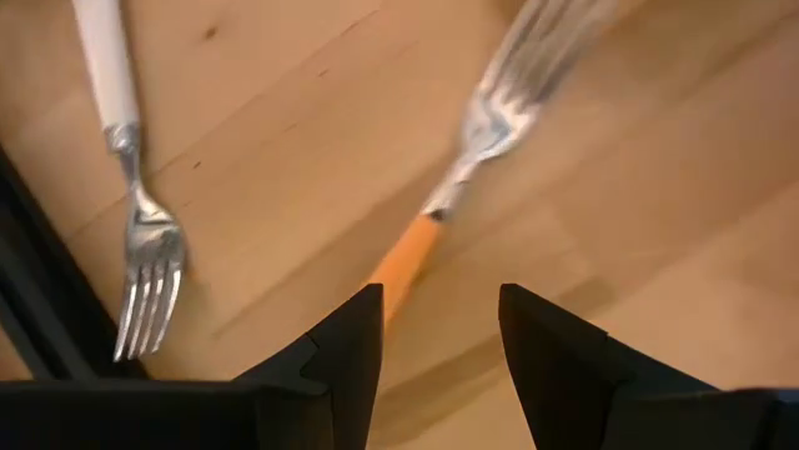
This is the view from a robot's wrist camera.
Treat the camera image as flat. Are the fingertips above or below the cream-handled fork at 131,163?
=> Below
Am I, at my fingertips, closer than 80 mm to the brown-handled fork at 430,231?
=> Yes
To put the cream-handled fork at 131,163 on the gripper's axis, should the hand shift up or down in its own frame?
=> Up
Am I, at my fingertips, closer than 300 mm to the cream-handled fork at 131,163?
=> Yes
